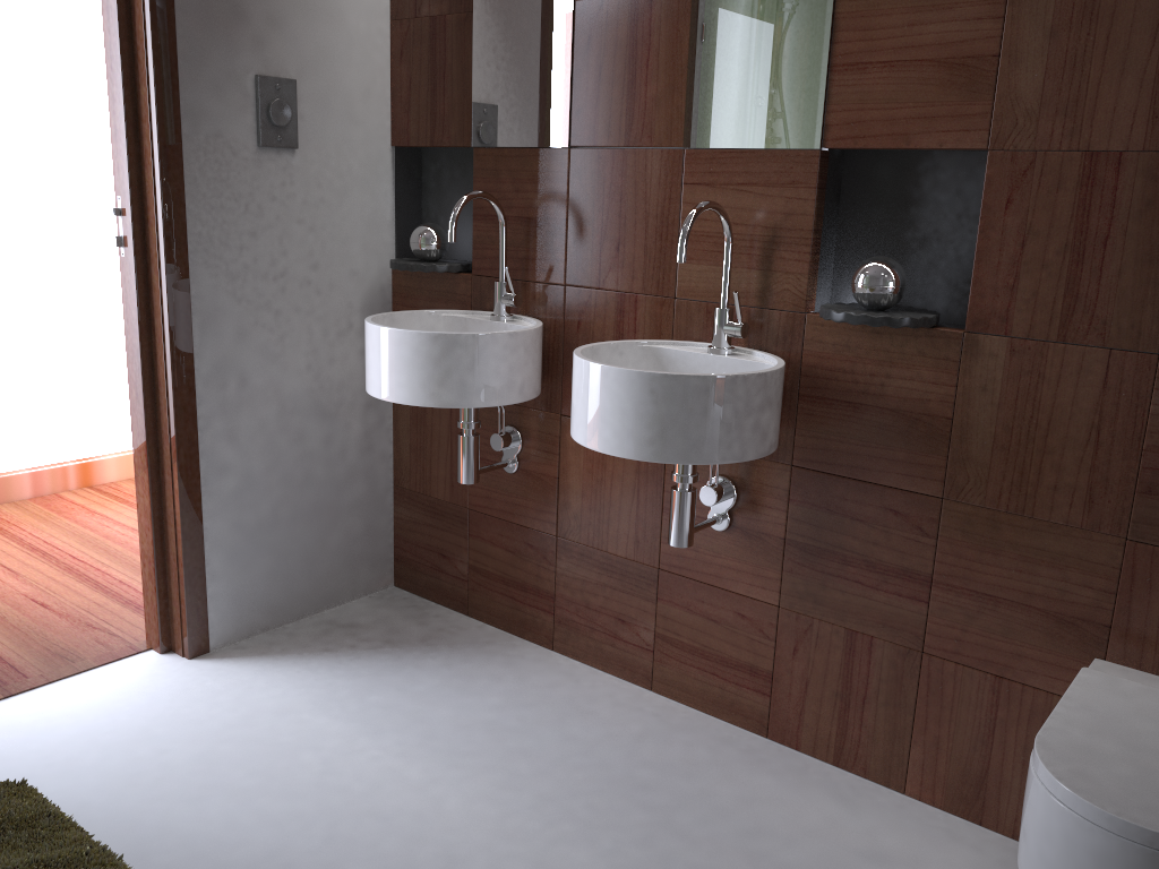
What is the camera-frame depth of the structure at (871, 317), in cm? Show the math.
Opposite edges: (818, 311), (938, 320)
True size across the view ≈ 23.1 cm
Apparent size = √((938 − 818)² + (320 − 311)²) = 120 px
Focal length ≈ 1000 px
Depth = focal length × true size ÷ apparent size = 1000 × 23.1 ÷ 120 = 192.5 cm
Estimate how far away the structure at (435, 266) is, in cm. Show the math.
Opposite edges: (390, 263), (471, 267)
True size across the view ≈ 21.8 cm
Apparent size = √((471 − 390)² + (267 − 263)²) = 81 px
Depth = focal length × true size ÷ apparent size = 1000 × 21.8 ÷ 81 = 269.1 cm
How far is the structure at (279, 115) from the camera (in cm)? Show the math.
Opposite edges: (275, 76), (278, 148)
True size across the view ≈ 17.3 cm
Apparent size = √((278 − 275)² + (148 − 76)²) = 72 px
Depth = focal length × true size ÷ apparent size = 1000 × 17.3 ÷ 72 = 240.3 cm
